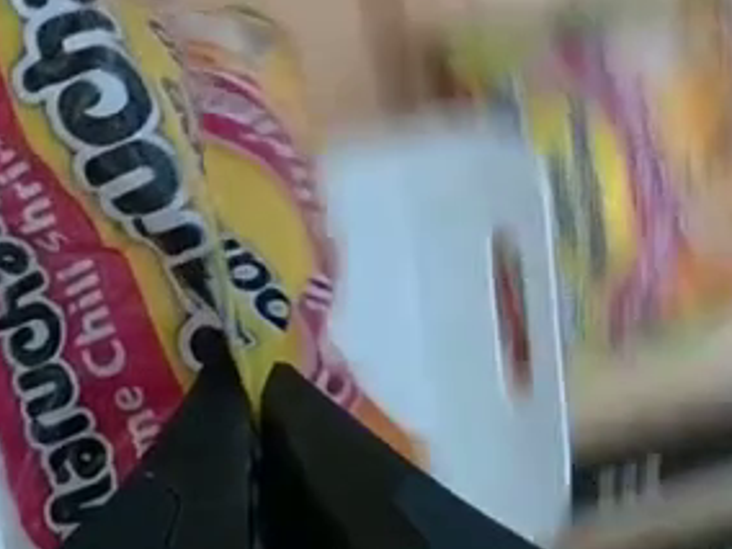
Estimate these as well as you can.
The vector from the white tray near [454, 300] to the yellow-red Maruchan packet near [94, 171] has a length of 10 in.
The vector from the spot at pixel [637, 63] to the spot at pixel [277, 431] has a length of 11 in.
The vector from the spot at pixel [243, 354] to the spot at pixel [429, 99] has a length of 9 in.
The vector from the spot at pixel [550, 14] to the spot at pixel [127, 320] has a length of 11 in.
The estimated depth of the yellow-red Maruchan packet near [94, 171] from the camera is 4 in.
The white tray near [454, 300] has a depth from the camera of 13 in.
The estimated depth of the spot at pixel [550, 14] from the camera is 13 in.
